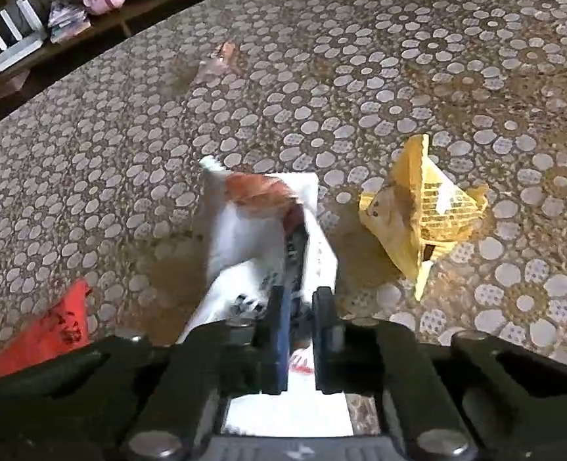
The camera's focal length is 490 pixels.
Compute the depth of pixel column 46, row 194 in camera coordinates. (in inches) Format: JSON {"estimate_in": 13.1}
Estimate how far pixel column 407, row 98 lies from pixel column 501, row 73 in the physical scene. (in inches) Format: JSON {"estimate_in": 2.4}
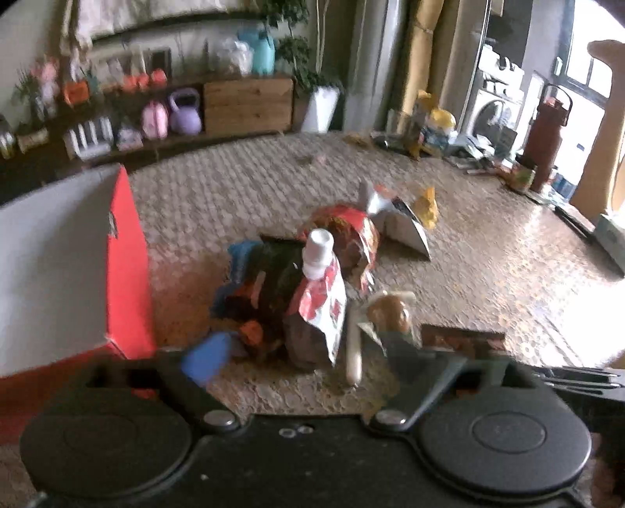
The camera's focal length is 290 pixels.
Compute the depth of pixel column 414, row 168 in camera coordinates. (in inches) Format: JSON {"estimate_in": 21.3}
Estimate how far pixel column 458, row 202 lies from pixel column 340, row 81 in the physical scene. (in inches) Format: JSON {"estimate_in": 58.3}
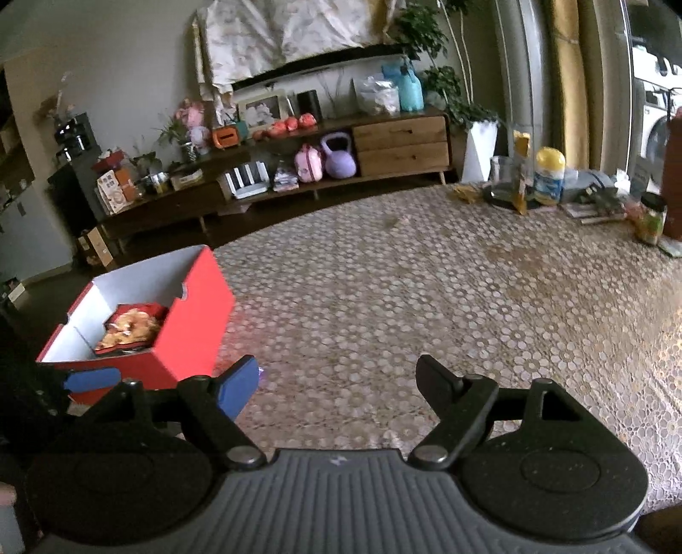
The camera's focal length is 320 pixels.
Compute the depth of pixel column 67, row 232 in camera coordinates. (in inches) Format: JSON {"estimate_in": 84.4}
Estimate how far pixel column 369, row 408 lies from pixel column 392, row 88 in the physical scene. (in inches) Format: JSON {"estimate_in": 65.1}
